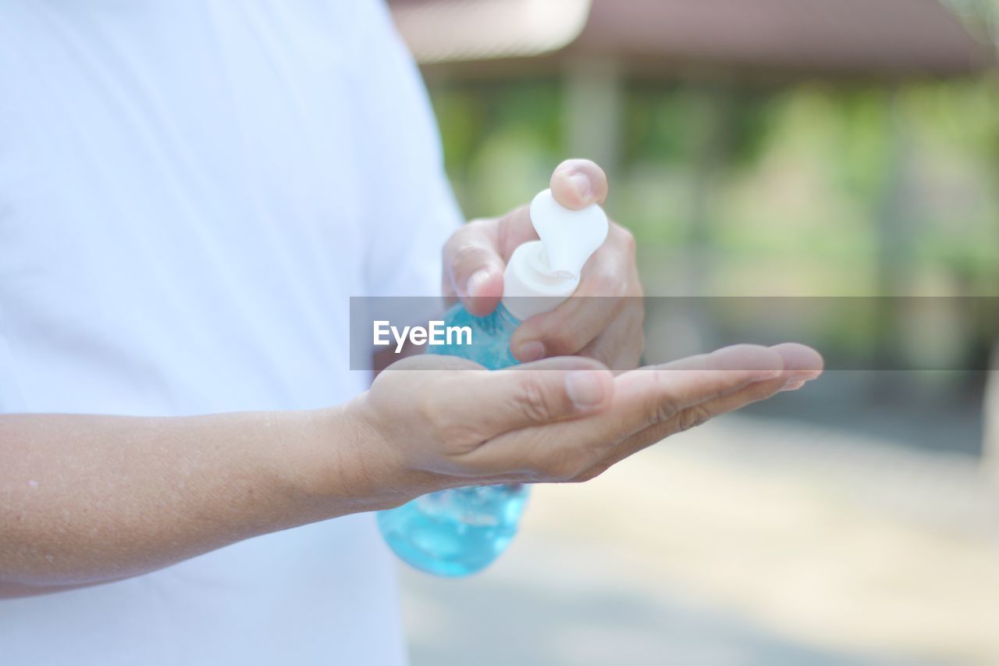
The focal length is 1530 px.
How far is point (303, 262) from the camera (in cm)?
63.5
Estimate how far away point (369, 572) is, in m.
0.653
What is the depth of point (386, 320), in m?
0.690
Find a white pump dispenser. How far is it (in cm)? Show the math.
Position in the image: (552, 256)
Opposite edges: (514, 316), (595, 203)
Span in the image = √((595 − 514)² + (316 − 203)²) = 139 px
Real span ≈ 5.0 cm
Depth = focal length × real span ÷ span in the image = 1530 × 5.0 ÷ 139 = 55.0 cm
